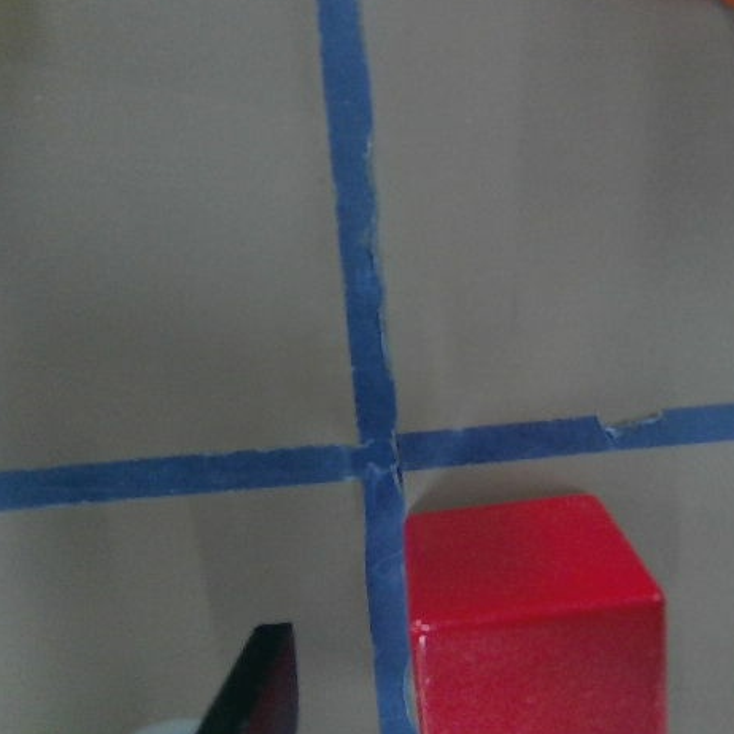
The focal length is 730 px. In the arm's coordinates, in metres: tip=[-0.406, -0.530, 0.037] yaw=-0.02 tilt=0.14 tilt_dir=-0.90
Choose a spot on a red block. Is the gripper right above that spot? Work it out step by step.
Red block: pixel (539, 609)
Spot straight below the gripper: (514, 636)
Error right in the image ~ 0.003 m
Error up in the image ~ 0.016 m
Image right, in the arm's axes = (cos(yaw), sin(yaw)) = (cos(-0.02), sin(-0.02)) = (1.000, -0.020)
Image up, in the arm's axes = (-sin(yaw), cos(yaw)) = (0.020, 1.000)
Move = error right * image right + error up * image up = 0.003 * (1.000, -0.020) + 0.016 * (0.020, 1.000) = (0.003, 0.016) m
New position = tip + move = (-0.406, -0.530) + (0.003, 0.016) = (-0.403, -0.514) m
Length of the move = sqrt(0.003**2 + 0.016**2) = 0.016 m
Lined up (within 0.02 m)? 0.016 < 0.02, so yes
